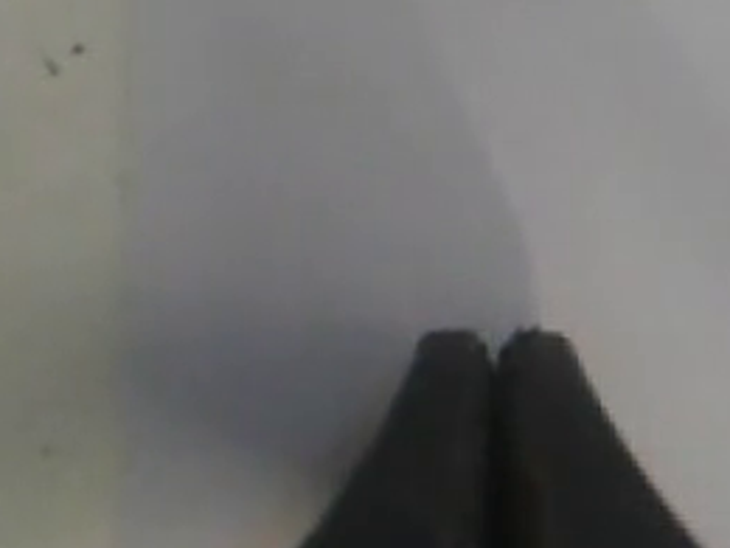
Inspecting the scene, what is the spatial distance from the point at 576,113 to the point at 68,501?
0.183 ft

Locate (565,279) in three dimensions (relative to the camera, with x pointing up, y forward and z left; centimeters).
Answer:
(-0.1, 13.2, -1.9)

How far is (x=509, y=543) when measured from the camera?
0.10 metres

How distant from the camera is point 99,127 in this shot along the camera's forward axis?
0.11 m

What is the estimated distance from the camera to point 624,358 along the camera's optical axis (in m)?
0.14

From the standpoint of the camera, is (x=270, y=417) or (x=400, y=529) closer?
(x=400, y=529)

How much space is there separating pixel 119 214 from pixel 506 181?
0.116 feet

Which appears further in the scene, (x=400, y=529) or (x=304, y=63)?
(x=304, y=63)

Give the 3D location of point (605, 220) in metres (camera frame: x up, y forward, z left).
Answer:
(0.005, 0.132, -0.023)

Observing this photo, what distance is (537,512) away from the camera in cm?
9.0

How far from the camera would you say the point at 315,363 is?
0.13m

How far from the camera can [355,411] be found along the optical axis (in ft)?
0.42

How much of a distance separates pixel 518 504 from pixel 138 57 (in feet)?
0.16

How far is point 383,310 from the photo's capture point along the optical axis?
12.7 cm

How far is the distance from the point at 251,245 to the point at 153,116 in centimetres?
1.4

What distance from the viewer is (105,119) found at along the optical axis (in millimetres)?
114

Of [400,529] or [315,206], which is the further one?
[315,206]

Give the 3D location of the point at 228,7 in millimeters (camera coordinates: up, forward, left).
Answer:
(22, 115, 11)

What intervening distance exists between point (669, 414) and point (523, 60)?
4.0 cm

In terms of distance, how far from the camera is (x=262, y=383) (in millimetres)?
124
